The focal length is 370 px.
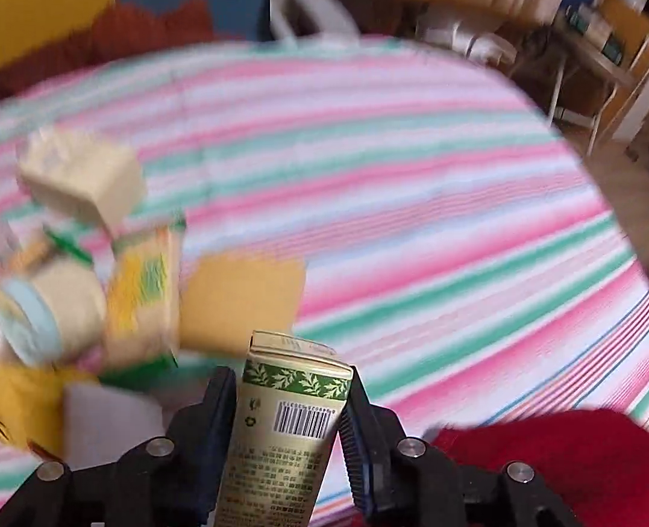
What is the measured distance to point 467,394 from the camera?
0.233 metres

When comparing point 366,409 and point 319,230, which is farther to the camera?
point 319,230

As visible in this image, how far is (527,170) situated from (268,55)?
0.328 metres

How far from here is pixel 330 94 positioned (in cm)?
37.7

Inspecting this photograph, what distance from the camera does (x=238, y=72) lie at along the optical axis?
371 millimetres

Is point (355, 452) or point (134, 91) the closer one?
point (355, 452)

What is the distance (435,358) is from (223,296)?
0.148 meters

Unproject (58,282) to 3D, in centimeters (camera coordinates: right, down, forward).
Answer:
(-16.2, 1.0, 18.5)

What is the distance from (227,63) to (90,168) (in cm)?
22.6

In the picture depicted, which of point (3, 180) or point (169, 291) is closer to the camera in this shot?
point (169, 291)

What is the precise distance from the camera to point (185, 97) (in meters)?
0.345

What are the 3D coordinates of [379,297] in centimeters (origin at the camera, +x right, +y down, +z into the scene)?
(3.9, 2.4, 26.2)

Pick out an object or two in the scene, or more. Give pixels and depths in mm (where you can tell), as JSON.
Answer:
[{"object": "red garment", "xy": [586, 472]}, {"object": "small cream carton", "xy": [279, 448], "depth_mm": 94}]

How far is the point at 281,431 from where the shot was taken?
0.094 meters

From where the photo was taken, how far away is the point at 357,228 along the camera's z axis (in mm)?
291

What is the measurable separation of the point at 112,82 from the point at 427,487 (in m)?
0.471

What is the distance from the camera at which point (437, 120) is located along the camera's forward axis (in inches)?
15.18

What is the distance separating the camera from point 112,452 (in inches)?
5.76
